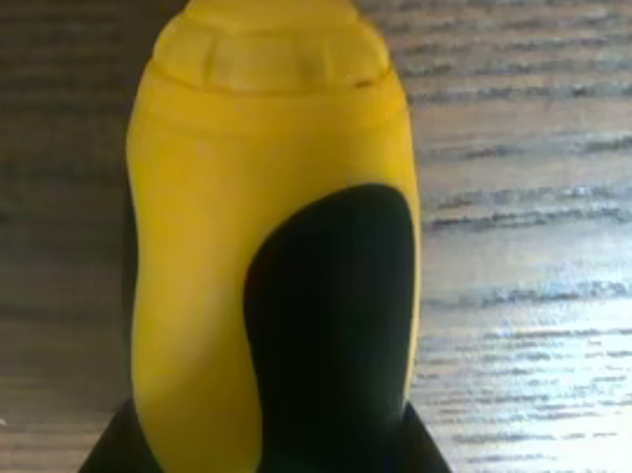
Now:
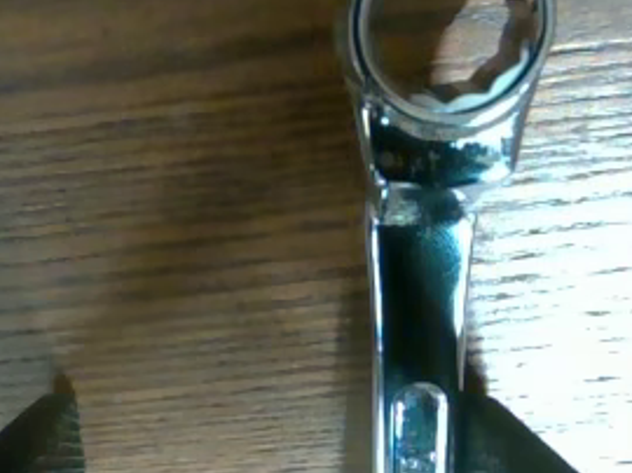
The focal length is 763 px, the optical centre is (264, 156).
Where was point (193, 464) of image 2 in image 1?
out of view
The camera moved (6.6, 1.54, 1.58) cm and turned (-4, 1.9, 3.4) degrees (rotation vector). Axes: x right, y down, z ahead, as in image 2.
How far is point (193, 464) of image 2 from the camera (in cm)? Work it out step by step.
Same point in image 1: out of view, so can't triangulate
Estimated depth ≈ 9.9 cm
